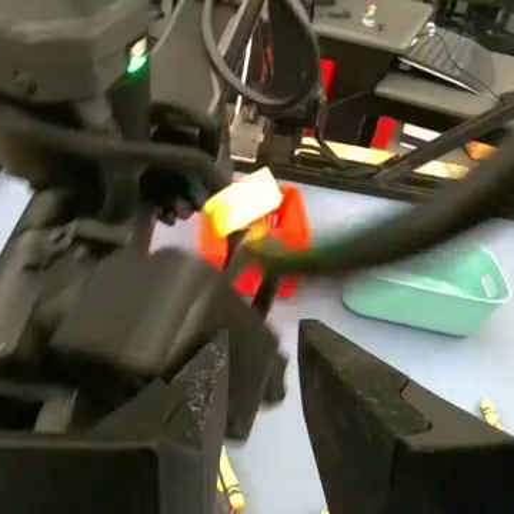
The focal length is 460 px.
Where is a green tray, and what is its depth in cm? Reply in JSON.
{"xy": [436, 293], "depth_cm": 42.2}
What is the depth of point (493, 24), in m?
3.10
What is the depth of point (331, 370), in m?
0.08
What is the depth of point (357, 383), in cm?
7.2
